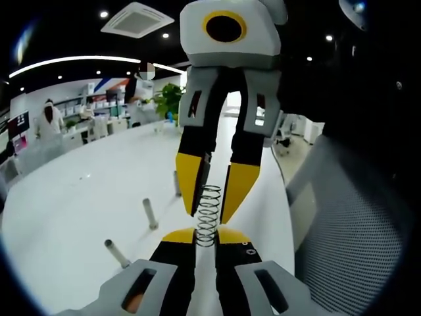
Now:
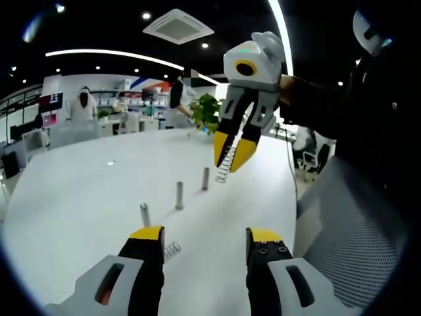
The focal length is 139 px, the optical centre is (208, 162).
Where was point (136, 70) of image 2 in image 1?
[98, 72]
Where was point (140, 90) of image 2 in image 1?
[104, 92]
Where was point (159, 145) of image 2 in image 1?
[126, 147]
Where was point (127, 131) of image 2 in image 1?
[97, 137]
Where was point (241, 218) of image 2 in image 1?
[227, 224]
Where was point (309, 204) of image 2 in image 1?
[300, 190]
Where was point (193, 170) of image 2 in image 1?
[164, 171]
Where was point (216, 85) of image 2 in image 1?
[180, 74]
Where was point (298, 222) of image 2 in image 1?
[292, 211]
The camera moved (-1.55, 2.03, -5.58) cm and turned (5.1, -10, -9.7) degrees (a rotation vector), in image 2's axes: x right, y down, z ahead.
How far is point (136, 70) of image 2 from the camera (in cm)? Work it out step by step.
In image 1: (98, 72)
Lens distortion: too large to triangulate
Depth: about 368.4 cm
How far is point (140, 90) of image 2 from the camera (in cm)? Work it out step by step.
In image 1: (104, 92)
Lens distortion: too large to triangulate
Depth: about 398.6 cm
